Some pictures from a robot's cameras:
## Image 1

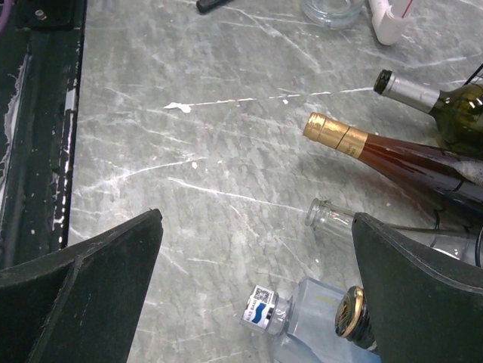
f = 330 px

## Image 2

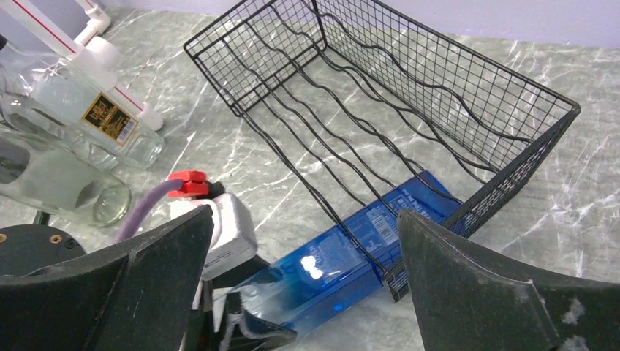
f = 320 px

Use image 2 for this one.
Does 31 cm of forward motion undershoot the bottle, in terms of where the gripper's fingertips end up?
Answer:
No.
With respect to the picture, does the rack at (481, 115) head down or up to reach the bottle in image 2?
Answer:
Down.
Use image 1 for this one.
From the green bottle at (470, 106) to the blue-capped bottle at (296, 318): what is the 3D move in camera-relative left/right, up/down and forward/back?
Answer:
Left 20.0 cm, then down 18.3 cm, then back 11.1 cm.
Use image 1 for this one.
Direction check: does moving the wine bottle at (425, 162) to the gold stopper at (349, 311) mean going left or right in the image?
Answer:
Left.
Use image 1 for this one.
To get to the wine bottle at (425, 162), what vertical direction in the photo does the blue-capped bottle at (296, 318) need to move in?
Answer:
Up.
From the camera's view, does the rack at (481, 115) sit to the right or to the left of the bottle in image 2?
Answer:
Right.
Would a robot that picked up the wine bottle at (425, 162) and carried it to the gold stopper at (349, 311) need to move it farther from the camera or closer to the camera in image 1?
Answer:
Closer.
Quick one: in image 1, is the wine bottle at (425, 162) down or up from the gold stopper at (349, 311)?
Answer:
Up.
